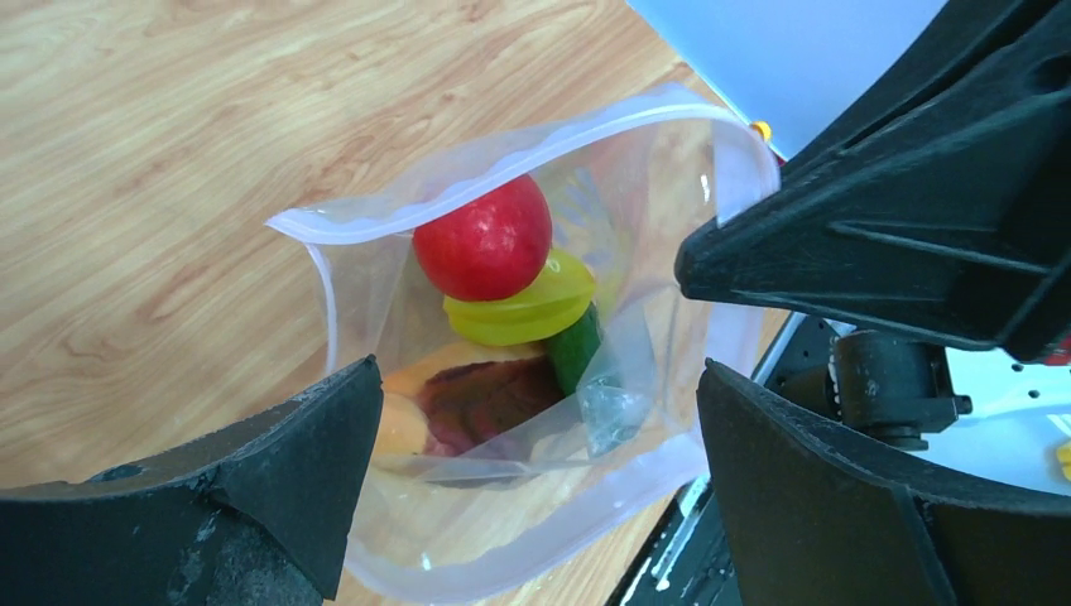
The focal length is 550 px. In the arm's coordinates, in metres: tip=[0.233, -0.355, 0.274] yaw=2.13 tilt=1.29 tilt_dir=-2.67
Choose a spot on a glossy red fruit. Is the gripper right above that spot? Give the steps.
Glossy red fruit: at (481, 249)
Where the gripper would land: (421, 465)
Offset right in the image ≈ 0.001 m
Offset up in the image ≈ 0.087 m
Image right, in the arm's axes = (cos(yaw), sin(yaw)) = (cos(2.13), sin(2.13)) = (-0.531, 0.848)
Image up, in the arm's axes = (-sin(yaw), cos(yaw)) = (-0.848, -0.531)
Move = offset right × image right + offset up × image up = 0.001 × (-0.531, 0.848) + 0.087 × (-0.848, -0.531) = (-0.074, -0.045) m
New position = tip + move = (0.233, -0.355) + (-0.074, -0.045) = (0.159, -0.400) m
Distance to move = √((-0.074)² + (-0.045)²) = 0.087 m
Lined up (within 0.02 m)? 0.087 ≥ 0.02, so no
